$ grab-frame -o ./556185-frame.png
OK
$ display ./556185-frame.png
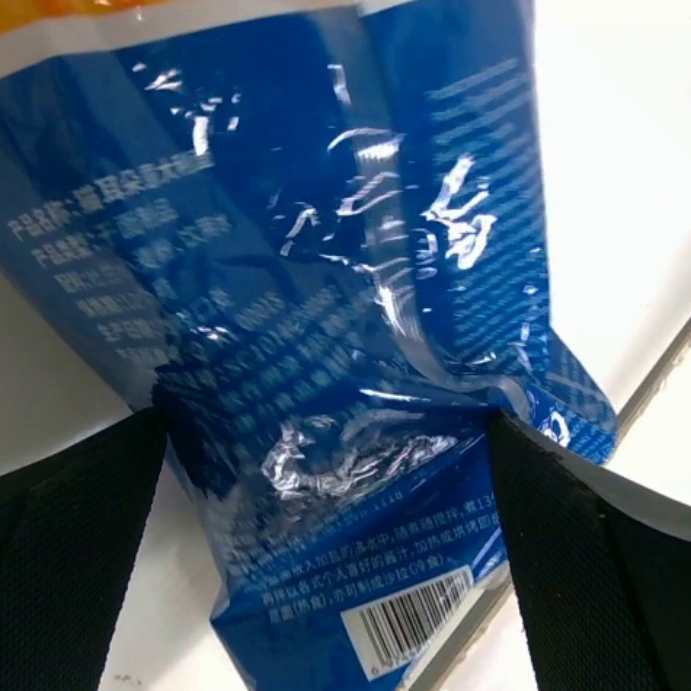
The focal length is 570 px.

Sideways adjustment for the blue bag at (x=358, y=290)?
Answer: right: 0.9 cm
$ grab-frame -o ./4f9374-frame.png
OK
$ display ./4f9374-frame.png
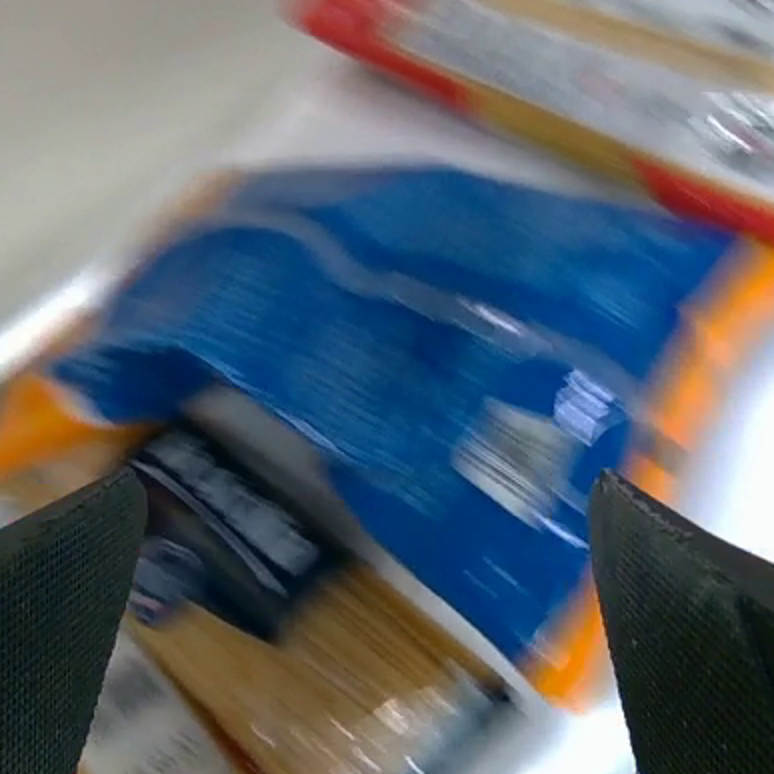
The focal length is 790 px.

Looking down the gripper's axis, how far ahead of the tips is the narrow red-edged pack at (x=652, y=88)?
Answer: 19.3 cm
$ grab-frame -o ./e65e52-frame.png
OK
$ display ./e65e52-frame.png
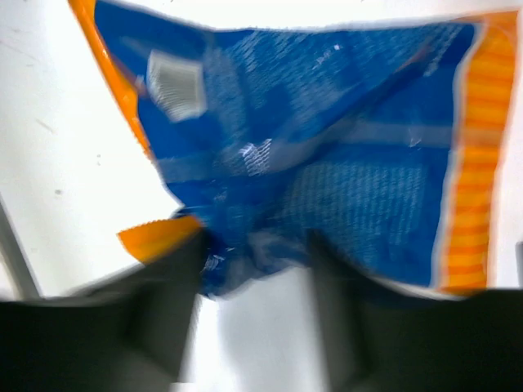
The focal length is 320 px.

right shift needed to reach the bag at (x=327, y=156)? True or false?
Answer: true
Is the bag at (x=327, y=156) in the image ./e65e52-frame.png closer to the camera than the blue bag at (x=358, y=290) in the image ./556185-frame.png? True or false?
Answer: false
